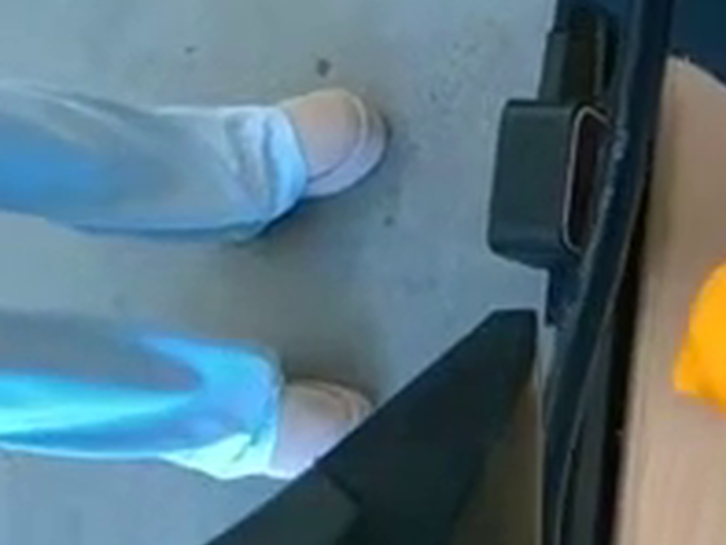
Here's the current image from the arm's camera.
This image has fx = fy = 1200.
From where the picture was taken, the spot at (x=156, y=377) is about 107.4 centimetres away.
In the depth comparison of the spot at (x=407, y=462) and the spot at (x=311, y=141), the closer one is the spot at (x=407, y=462).
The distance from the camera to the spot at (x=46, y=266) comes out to 141.7 centimetres.
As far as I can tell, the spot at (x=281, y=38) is 129.2 centimetres from the camera.
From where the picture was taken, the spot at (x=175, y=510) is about 128.2 centimetres away.
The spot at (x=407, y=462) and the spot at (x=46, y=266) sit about 138.6 centimetres from each other.
